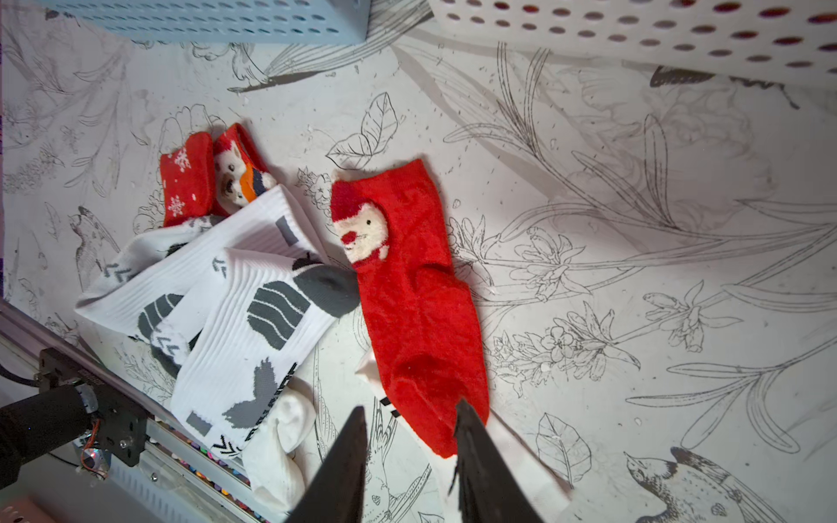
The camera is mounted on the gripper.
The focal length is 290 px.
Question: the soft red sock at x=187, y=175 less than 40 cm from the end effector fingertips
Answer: Yes

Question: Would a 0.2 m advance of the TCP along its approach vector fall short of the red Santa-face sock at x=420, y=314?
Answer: No

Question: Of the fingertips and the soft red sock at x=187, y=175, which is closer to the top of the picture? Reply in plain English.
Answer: The soft red sock at x=187, y=175 is nearer the top of the picture than the fingertips.

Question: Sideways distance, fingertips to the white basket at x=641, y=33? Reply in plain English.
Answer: The side-to-side move that centers the gripper on the white basket at x=641, y=33 is 11.0 cm right.

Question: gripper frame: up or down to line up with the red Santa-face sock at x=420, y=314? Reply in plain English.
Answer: In the tool frame, the vertical direction toward the red Santa-face sock at x=420, y=314 is down.

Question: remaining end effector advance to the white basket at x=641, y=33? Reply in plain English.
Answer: Moving straight along its axis, the tool tip reaches the level of the white basket at x=641, y=33 after 11.0 cm.

